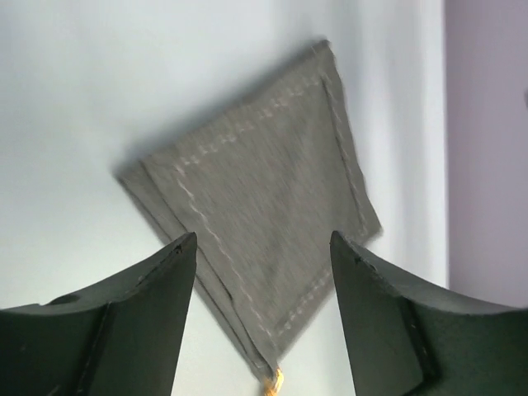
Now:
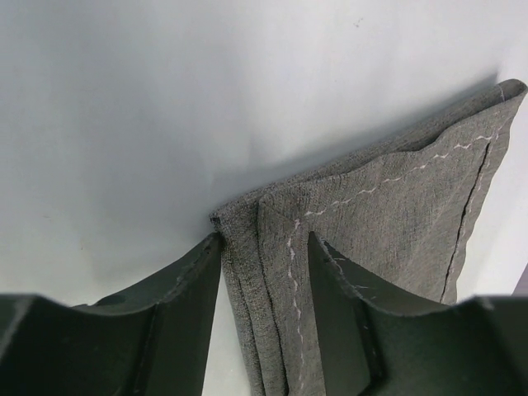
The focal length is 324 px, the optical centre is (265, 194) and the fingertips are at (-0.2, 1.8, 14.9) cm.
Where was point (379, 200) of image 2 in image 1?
[246, 145]
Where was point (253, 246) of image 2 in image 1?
[154, 191]
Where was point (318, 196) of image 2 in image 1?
[188, 150]
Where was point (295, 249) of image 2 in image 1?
[191, 191]
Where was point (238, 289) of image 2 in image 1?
[153, 222]
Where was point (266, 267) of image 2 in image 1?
[171, 205]
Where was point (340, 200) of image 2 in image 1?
[209, 150]
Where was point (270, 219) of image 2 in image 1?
[158, 172]
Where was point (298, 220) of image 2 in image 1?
[181, 169]
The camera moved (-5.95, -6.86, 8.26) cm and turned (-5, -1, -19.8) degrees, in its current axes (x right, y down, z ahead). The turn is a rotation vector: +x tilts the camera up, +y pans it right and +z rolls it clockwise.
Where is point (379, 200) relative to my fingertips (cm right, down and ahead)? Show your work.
In image 1: (246, 145)
Lens distortion: small
Without the rotation = (246, 145) rotated by (5, 1, 19.8) degrees = (274, 114)
Shift in x = 274 - 379 = -105 px
Pixels from centre = 274 - 265 = 9 px
Depth = (focal length * move right - pixels from centre * move ahead) / shift = (324 * (-5.95) - 9 * 8.26) / (-105) = (-1927.8 - 74.34) / (-105) = -2002.14 / (-105) = 19.1 cm
Right of the camera = (x - centre x) * depth / focal length = (379 - 265) * 19.1 / 324 = 6.7 cm
Down from the camera = (y - centre y) * depth / focal length = (200 - 194) * 19.1 / 324 = 0.4 cm
From the fingertips = (right, down, depth) - fingertips = (6.7, 0.4, 19.1) - (-0.2, 1.8, 14.9) = (6.9, -1.4, 4.2) cm
Is that point where the fingertips would close? no
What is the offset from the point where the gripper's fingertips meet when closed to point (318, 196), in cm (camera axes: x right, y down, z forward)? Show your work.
In image 1: (188, 150)
Lens distortion: small
Without the rotation = (188, 150) rotated by (5, 1, 19.8) degrees = (217, 98)
Shift in x = 217 - 318 = -101 px
Pixels from centre = 217 - 265 = -48 px
Depth = (focal length * move right - pixels from centre * move ahead) / shift = (324 * (-5.95) - (-48) * 8.26) / (-101) = (-1927.8 - (-396.48)) / (-101) = -1531.32 / (-101) = 15.2 cm
Right of the camera = (x - centre x) * depth / focal length = (318 - 265) * 15.2 / 324 = 2.5 cm
Down from the camera = (y - centre y) * depth / focal length = (196 - 194) * 15.2 / 324 = 0.1 cm
From the fingertips = (right, down, depth) - fingertips = (2.5, 0.1, 15.2) - (-0.2, 1.8, 14.9) = (2.7, -1.7, 0.3) cm
Is that point where the fingertips would close? maybe
